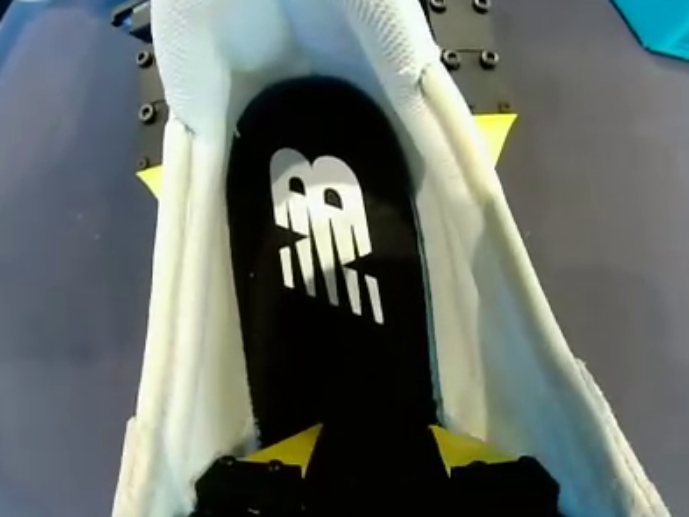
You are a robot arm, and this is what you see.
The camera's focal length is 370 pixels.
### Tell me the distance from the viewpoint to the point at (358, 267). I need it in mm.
111 mm

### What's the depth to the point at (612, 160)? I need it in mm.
147 mm

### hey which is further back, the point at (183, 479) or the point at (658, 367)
the point at (658, 367)

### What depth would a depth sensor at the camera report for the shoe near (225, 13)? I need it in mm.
50 mm

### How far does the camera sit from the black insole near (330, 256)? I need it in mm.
112 mm

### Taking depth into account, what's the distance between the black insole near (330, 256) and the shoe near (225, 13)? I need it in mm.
76 mm

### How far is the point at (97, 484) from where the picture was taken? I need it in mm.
142 mm

